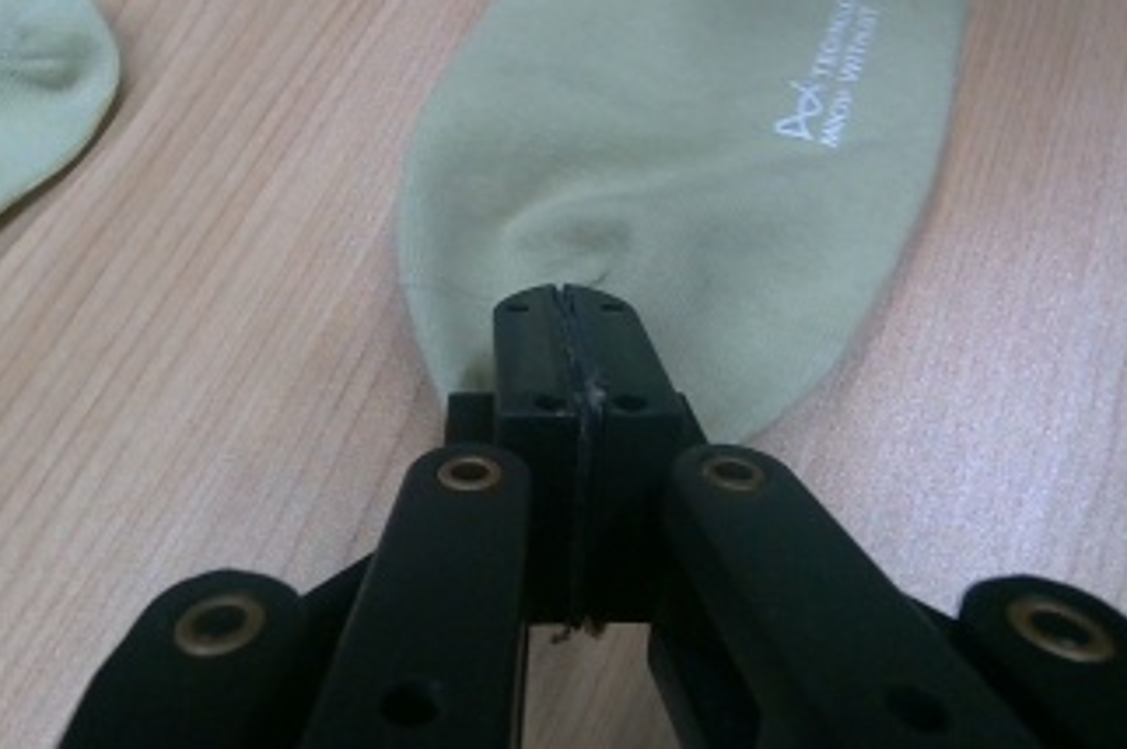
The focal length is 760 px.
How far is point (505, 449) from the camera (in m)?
0.077
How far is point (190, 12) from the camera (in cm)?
16.2
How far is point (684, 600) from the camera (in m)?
0.072
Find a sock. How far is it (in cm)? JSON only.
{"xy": [680, 134], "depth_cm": 11.2}
